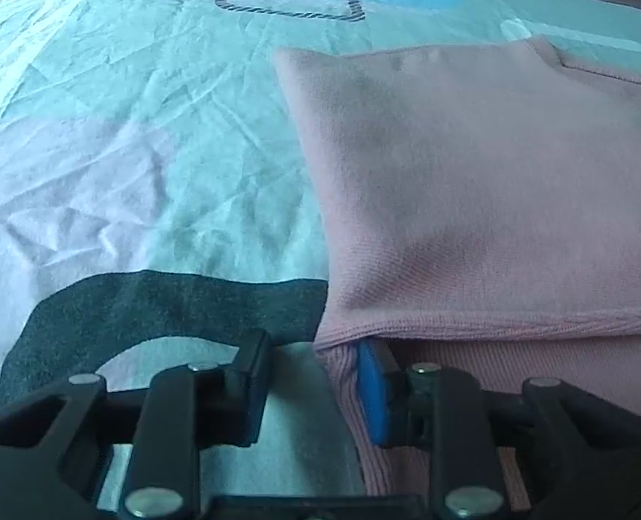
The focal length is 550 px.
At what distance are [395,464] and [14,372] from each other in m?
0.11

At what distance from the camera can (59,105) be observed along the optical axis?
0.788 ft

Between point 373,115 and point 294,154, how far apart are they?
0.04 metres

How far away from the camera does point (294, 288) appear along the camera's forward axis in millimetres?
177

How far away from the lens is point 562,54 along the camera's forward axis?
35.3cm

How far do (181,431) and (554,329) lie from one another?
0.12m

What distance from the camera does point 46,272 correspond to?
16.8 cm

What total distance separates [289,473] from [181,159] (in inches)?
5.52

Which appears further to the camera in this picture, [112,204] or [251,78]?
[251,78]

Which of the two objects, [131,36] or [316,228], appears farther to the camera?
[131,36]

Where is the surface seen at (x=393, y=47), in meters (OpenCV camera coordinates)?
(0.045, -0.130, 0.313)

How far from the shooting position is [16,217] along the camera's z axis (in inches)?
7.21

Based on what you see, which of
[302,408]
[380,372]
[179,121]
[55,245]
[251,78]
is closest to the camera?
[380,372]

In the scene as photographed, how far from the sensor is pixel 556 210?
205mm

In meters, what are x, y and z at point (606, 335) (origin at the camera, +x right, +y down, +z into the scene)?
(0.096, 0.027, 0.164)

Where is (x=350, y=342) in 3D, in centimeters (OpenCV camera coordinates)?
(0.8, 2.3, 15.1)

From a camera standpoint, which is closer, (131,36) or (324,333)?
(324,333)

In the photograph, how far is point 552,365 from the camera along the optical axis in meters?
0.16

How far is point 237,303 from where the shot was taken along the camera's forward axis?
0.559ft

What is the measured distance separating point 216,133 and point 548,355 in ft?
0.54

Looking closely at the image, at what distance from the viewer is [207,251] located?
0.18m

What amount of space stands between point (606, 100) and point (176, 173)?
0.865 ft

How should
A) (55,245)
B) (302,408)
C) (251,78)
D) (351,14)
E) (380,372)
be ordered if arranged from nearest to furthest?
(380,372) < (302,408) < (55,245) < (251,78) < (351,14)
